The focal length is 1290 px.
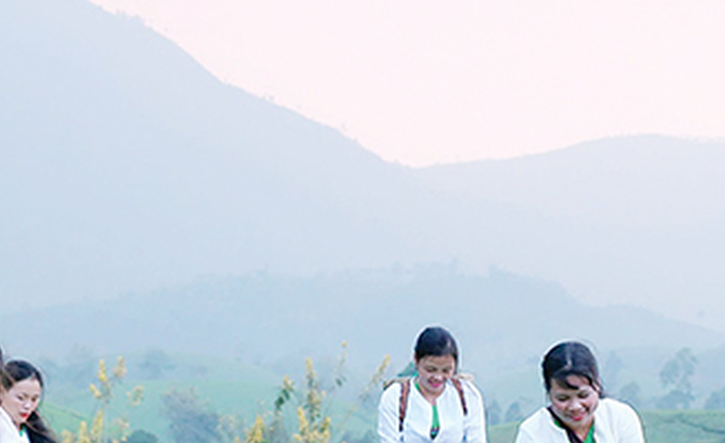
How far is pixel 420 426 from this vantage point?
26.6 feet

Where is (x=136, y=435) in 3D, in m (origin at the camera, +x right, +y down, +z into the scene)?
(-12.32, 11.73, 71.12)

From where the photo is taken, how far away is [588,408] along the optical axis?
6.34m

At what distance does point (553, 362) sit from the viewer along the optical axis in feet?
20.9

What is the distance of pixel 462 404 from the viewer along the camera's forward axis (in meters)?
8.12

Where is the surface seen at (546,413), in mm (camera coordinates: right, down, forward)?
(947, 987, 6578)

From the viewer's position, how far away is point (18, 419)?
8.07 m

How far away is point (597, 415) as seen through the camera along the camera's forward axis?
6.54m

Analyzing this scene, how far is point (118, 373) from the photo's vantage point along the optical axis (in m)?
28.5

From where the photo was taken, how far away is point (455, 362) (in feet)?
25.5

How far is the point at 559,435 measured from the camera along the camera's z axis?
6528 millimetres
